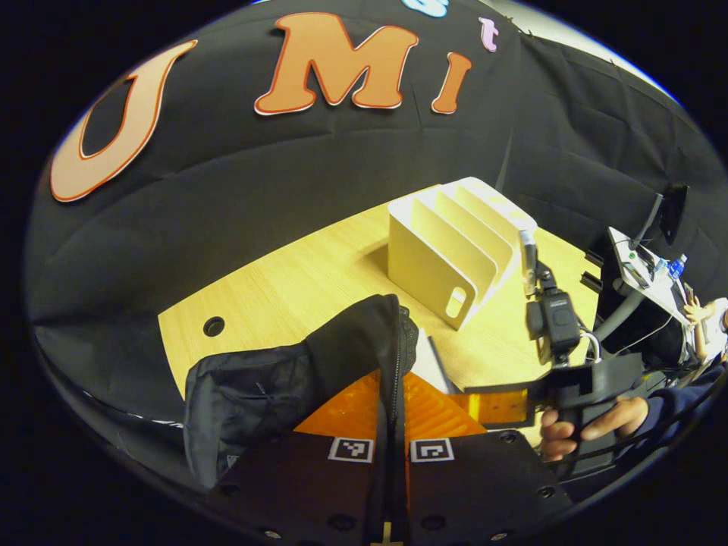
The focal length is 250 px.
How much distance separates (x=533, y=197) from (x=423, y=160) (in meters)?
0.689

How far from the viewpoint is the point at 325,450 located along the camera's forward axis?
0.060m

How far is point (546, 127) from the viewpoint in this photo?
622 mm

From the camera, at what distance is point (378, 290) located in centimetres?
55.1

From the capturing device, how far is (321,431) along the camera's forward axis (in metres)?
0.076

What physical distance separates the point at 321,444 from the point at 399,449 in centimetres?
2.8

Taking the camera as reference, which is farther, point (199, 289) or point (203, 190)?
point (199, 289)

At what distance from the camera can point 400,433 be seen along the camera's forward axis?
0.074m

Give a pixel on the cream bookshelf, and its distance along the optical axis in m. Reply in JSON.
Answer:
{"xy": [450, 243], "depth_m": 0.478}

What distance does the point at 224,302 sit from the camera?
523 millimetres

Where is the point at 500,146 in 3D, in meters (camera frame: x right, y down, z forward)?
(0.659, -0.731, 0.919)

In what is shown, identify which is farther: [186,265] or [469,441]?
[186,265]

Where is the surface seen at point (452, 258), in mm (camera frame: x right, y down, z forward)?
(189, -35, 495)

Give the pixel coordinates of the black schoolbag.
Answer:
(257, 386)

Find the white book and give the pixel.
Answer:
(430, 356)

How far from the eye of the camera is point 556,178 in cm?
78.9

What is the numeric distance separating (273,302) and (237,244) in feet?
0.628

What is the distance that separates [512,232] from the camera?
1.668ft

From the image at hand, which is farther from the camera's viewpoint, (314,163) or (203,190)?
(314,163)

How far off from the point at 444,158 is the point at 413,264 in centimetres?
60.1

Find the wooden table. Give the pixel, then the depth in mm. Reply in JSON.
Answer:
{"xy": [295, 280], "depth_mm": 575}
